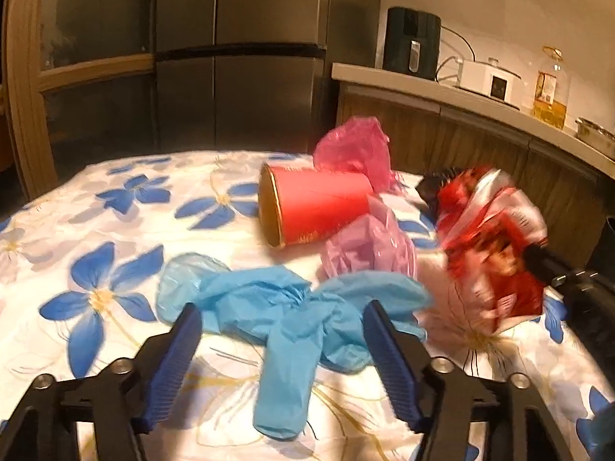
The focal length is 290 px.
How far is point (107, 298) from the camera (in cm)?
16.2
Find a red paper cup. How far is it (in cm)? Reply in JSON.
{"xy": [316, 209], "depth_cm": 20.9}
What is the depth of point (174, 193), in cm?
29.9
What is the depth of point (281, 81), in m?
0.769
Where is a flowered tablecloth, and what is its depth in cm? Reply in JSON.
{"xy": [45, 258], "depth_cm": 18.3}
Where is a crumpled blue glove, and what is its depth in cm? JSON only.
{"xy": [297, 319], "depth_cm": 15.2}
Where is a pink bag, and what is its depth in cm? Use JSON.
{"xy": [354, 148], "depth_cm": 30.3}
